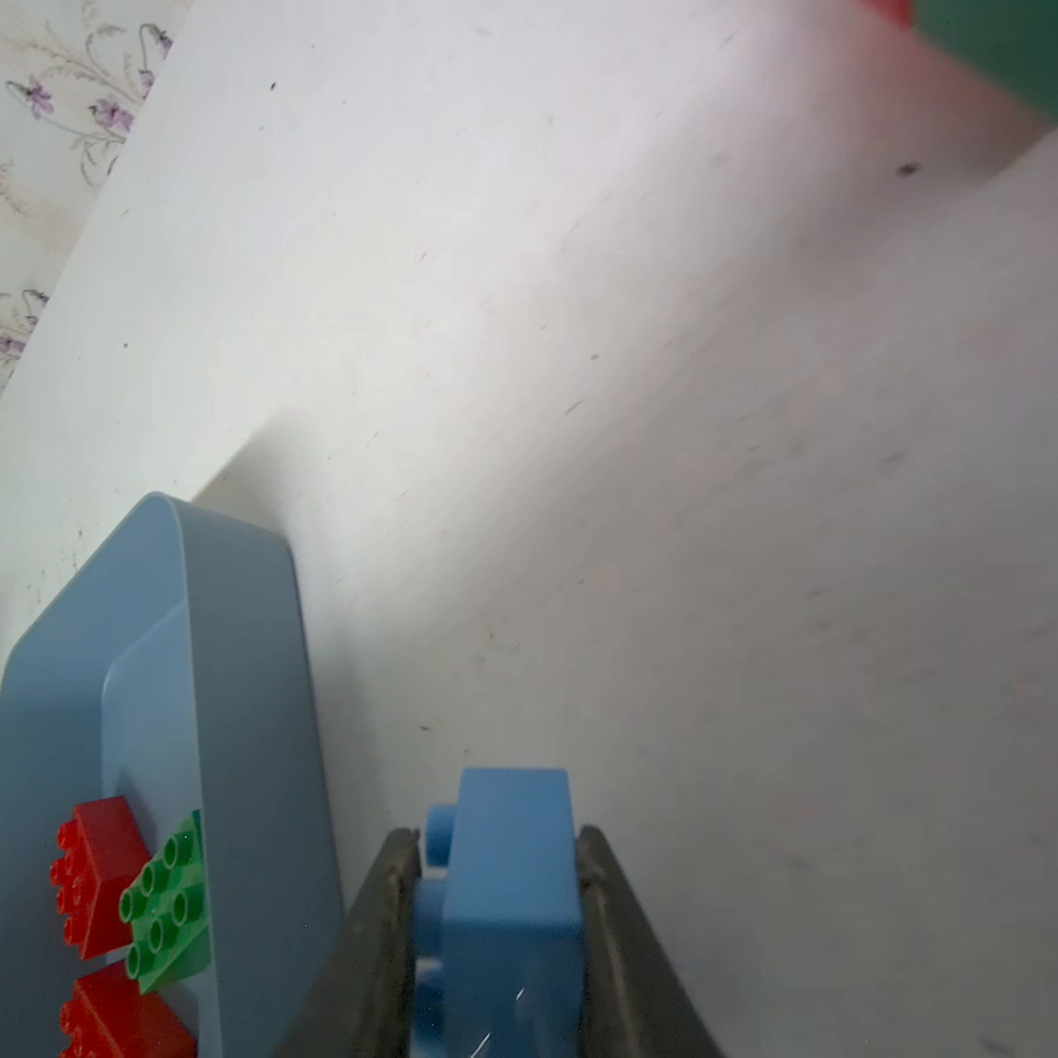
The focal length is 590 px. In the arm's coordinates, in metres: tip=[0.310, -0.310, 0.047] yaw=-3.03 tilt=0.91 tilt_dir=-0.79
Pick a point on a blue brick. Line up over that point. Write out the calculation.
Blue brick: at (510, 916)
Going straight down, the gripper lands at: (610, 808)
Gap right in the picture ≈ 0.017 m, ignoring height (the point only appears left of the landing spot because of the viewpoint)
Gap up in the picture ≈ 0.002 m
Picture right, in the arm's axes = (cos(yaw), sin(yaw)) = (cos(-3.03), sin(-3.03)) = (-0.994, -0.111)
Picture up, in the arm's axes = (-sin(yaw), cos(yaw)) = (0.111, -0.994)
Move = gap right × picture right + gap up × picture up = 0.017 × (-0.994, -0.111) + 0.002 × (0.111, -0.994) = (-0.017, -0.004) m
Target = tip + move = (0.310, -0.310) + (-0.017, -0.004) = (0.293, -0.314) m
Length of the move = √((-0.017)² + (-0.004)²) = 0.017 m
Lined up to begin with (within 0.02 m)? 0.017 < 0.02, so yes
